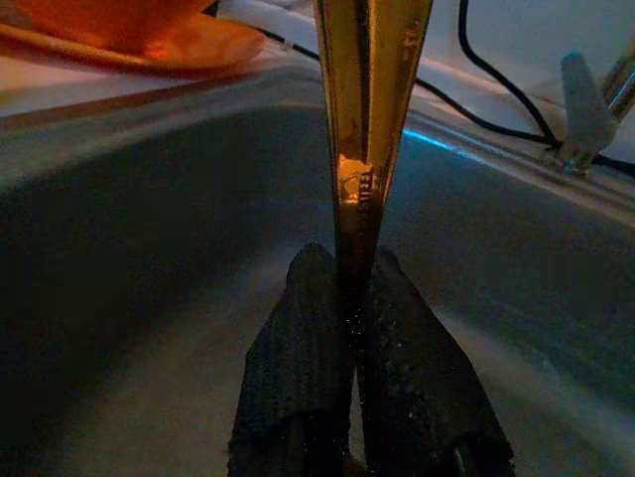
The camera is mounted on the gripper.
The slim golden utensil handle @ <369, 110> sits 2.6 in from the camera.
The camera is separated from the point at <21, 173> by 5.8 in.
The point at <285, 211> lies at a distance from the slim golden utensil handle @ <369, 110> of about 10.5 in.
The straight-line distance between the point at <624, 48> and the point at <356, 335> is 13.7 in.
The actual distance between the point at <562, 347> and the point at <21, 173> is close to 15.1 in.
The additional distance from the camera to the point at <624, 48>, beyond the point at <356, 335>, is 8.6 in.
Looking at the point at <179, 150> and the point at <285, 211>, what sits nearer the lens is the point at <179, 150>.
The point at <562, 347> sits 13.0 in from the camera.
